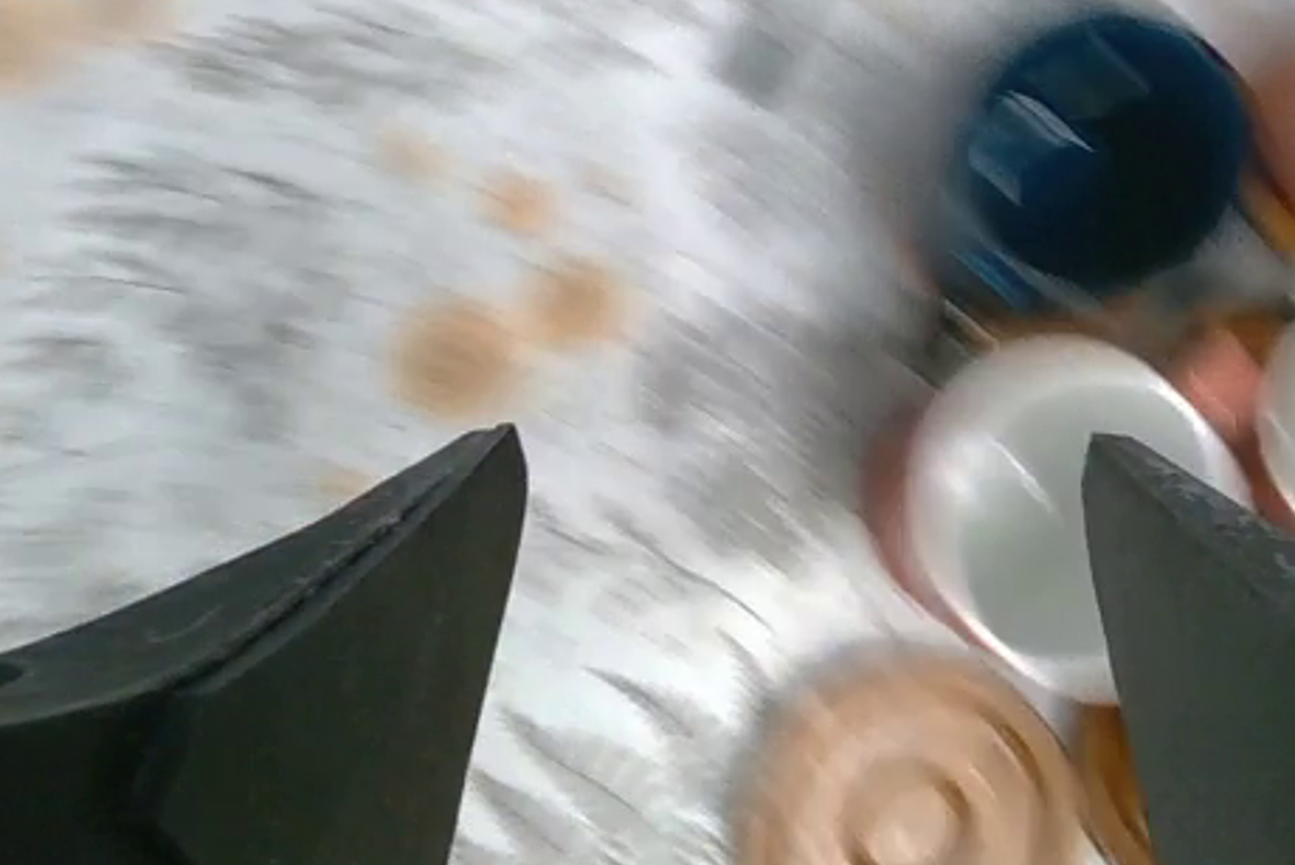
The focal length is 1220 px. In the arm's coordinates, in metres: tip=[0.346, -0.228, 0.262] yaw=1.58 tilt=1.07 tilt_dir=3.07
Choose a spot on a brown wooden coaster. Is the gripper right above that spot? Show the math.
Brown wooden coaster: pixel (905, 838)
Spot straight below the gripper: (686, 511)
Offset right in the picture ≈ 0.072 m
Offset up in the picture ≈ -0.103 m
Picture right, in the arm's axes = (cos(yaw), sin(yaw)) = (cos(1.58), sin(1.58)) = (-0.009, 1.000)
Picture up, in the arm's axes = (-sin(yaw), cos(yaw)) = (-1.000, -0.009)
Move = offset right × picture right + offset up × picture up = 0.072 × (-0.009, 1.000) + (-0.103) × (-1.000, -0.009) = (0.102, 0.073) m
New position = tip + move = (0.346, -0.228) + (0.102, 0.073) = (0.448, -0.155) m
Distance to move = √(0.102² + 0.073²) = 0.125 m
Lined up (within 0.02 m)? 0.125 ≥ 0.02, so no
